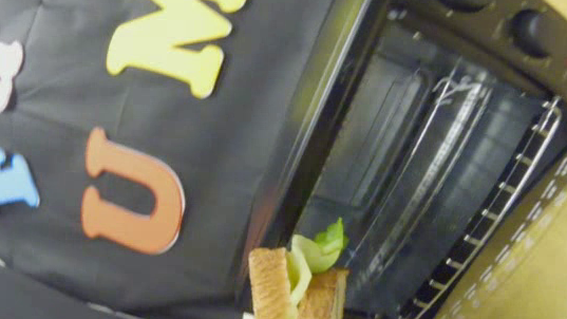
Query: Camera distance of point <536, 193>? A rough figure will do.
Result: Around 0.22 meters
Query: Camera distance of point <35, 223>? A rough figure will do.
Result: Around 0.93 meters
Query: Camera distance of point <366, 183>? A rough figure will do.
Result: Around 0.44 meters
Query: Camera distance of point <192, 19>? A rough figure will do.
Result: Around 0.68 meters
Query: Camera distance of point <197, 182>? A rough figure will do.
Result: Around 0.77 meters
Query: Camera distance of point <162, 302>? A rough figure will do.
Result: Around 0.90 meters
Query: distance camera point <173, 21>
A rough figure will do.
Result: Around 0.70 meters
